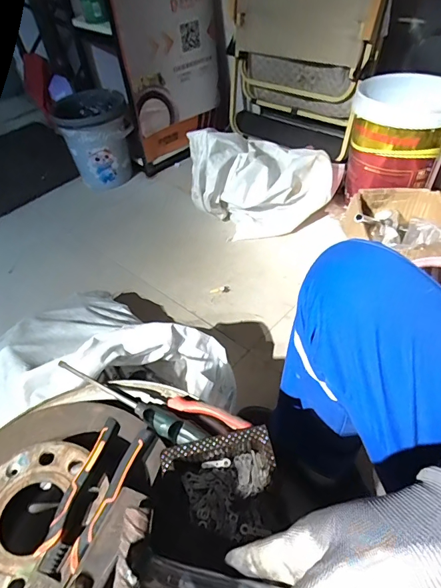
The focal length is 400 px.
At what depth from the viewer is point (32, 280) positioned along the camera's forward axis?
3.795ft

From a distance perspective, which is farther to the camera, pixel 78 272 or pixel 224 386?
pixel 78 272

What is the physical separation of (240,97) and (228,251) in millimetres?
782

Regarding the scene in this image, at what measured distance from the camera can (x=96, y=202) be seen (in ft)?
4.712

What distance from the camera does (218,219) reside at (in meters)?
1.327

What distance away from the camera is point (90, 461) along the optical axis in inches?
15.22

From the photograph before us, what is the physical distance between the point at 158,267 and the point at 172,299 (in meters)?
0.153

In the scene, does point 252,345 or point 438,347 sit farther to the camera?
point 252,345

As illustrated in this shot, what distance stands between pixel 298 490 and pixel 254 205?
799mm

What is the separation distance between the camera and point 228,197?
119.3cm

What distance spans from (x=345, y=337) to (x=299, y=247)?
879 millimetres

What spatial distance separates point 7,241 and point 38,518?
1086mm

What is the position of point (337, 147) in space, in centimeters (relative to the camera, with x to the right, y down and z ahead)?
(45.9, -57.4, 159.3)

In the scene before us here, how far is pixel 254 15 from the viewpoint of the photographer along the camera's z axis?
1261 millimetres

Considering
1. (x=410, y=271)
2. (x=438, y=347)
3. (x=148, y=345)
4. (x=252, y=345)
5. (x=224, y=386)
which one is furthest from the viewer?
(x=252, y=345)

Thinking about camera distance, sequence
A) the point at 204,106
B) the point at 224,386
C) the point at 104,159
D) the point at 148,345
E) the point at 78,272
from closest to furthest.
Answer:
the point at 148,345, the point at 224,386, the point at 78,272, the point at 104,159, the point at 204,106

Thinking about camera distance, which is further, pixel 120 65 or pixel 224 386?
pixel 120 65

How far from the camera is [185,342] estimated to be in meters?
0.743

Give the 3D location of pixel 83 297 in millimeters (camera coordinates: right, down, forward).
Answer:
(-320, 7, 930)

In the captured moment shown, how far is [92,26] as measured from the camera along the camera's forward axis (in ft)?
3.865

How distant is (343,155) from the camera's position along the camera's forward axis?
1.387m

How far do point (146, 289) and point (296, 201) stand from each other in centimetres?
52.2

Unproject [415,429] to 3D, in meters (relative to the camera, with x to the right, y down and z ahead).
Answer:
(0.175, 0.122, 0.359)
